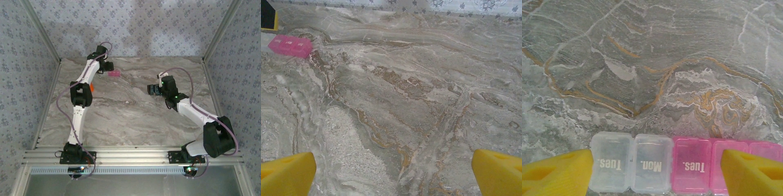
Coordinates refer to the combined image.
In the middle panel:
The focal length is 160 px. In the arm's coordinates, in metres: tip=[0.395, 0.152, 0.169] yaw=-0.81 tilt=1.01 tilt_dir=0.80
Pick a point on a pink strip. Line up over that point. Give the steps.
Pink strip: pixel (289, 46)
Where the gripper would land: (401, 181)
Error right in the picture ~ -0.227 m
Error up in the picture ~ 0.259 m
Picture right, in the arm's axes = (cos(yaw), sin(yaw)) = (cos(-0.81), sin(-0.81)) = (0.689, -0.724)
Picture up, in the arm's axes = (-sin(yaw), cos(yaw)) = (0.724, 0.689)
Move = error right * picture right + error up * picture up = -0.227 * (0.689, -0.724) + 0.259 * (0.724, 0.689) = (0.031, 0.343) m
Target = tip + move = (0.395, 0.152) + (0.031, 0.343) = (0.426, 0.495) m
Distance to move = sqrt(0.031**2 + 0.343**2) = 0.344 m
Lined up already (within 0.02 m)? 0.344 >= 0.02, so no
